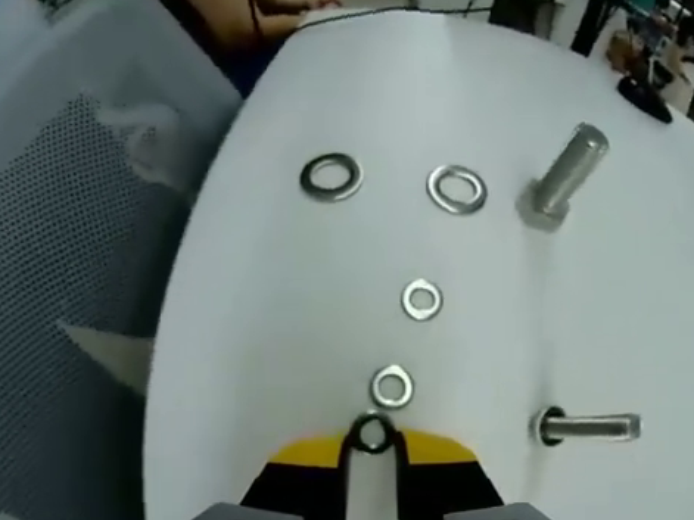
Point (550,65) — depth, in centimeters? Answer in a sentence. Along the camera's viewing axis, point (550,65) is 25.9 cm out.
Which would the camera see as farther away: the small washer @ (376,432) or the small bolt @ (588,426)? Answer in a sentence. Comparing how far the small washer @ (376,432) and the small bolt @ (588,426) are from the camera, the farther is the small washer.
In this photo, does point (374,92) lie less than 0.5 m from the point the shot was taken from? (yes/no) yes
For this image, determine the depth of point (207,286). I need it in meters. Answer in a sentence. The distance between the lens and point (207,286) is 0.153 m.
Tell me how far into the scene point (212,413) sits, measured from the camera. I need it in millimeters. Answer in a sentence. In camera coordinates, point (212,413) has a depth of 123 mm.
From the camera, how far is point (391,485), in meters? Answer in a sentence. The distance from the camera to point (391,485) is 0.104 m.
